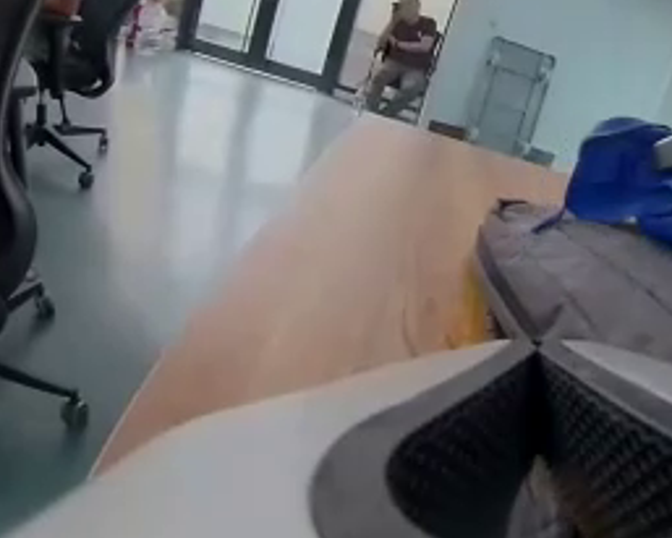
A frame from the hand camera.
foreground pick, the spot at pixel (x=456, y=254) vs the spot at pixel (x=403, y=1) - the spot at pixel (x=456, y=254)
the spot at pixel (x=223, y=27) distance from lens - 376cm
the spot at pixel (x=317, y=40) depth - 363cm
